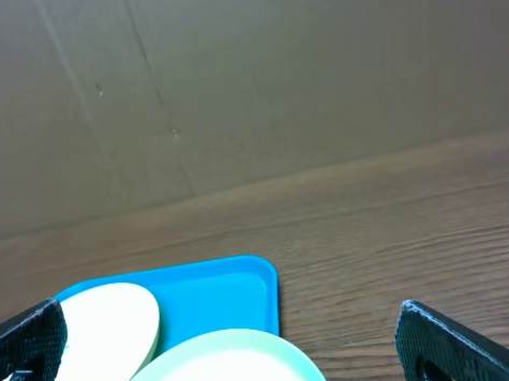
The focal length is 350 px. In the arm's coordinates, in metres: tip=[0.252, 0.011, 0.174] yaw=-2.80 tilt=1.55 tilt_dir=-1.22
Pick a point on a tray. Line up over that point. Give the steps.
Tray: pixel (214, 293)
Spot straight below the gripper: below the image
Offset right in the image ≈ -0.073 m
Offset up in the image ≈ 0.231 m
Image right, in the arm's axes = (cos(yaw), sin(yaw)) = (cos(-2.80), sin(-2.80)) = (-0.942, -0.335)
Image up, in the arm's axes = (-sin(yaw), cos(yaw)) = (0.335, -0.942)
Move = offset right × image right + offset up × image up = -0.073 × (-0.942, -0.335) + 0.231 × (0.335, -0.942) = (0.146, -0.193) m
Target = tip + move = (0.252, 0.011) + (0.146, -0.193) = (0.398, -0.182) m
Distance to move = √(0.146² + (-0.193)²) = 0.242 m
Lined up to begin with (within 0.02 m)? 0.242 ≥ 0.02, so no
